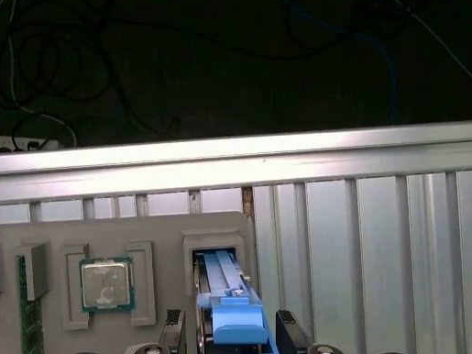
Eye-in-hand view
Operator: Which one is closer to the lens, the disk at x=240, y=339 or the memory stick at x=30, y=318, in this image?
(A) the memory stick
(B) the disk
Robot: B
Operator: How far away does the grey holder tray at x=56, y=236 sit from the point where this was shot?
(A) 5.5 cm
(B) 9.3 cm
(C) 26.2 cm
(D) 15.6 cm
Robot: C
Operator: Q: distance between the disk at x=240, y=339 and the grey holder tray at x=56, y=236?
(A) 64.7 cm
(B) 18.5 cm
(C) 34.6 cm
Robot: B
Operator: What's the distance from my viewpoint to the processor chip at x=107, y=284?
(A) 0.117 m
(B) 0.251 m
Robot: B
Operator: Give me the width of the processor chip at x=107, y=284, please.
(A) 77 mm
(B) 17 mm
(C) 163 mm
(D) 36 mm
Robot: D
